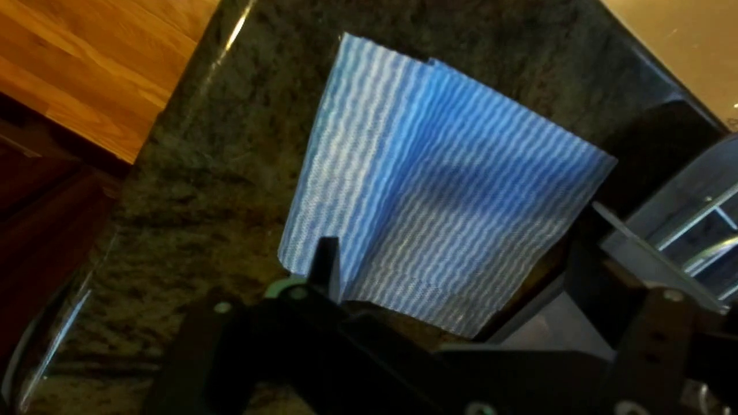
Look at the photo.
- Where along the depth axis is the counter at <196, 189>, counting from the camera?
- 259 mm
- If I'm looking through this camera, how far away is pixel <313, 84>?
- 233 mm
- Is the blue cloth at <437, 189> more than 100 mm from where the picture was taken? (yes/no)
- Yes
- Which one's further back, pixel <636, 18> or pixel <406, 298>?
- Pixel <406, 298>
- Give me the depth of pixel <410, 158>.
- 229 mm
